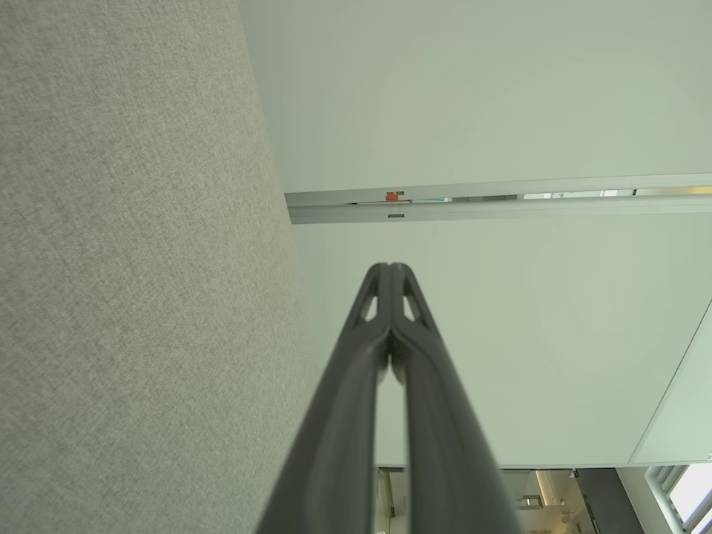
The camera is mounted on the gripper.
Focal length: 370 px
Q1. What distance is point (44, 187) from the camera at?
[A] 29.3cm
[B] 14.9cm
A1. B

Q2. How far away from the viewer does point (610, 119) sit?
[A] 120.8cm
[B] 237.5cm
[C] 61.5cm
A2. C

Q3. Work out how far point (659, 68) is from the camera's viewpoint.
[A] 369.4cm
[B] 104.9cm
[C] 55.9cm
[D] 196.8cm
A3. C

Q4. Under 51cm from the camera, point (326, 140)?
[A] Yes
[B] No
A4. B

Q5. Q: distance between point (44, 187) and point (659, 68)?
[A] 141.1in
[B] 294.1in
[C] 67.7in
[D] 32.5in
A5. D

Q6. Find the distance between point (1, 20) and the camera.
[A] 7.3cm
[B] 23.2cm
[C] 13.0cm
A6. C

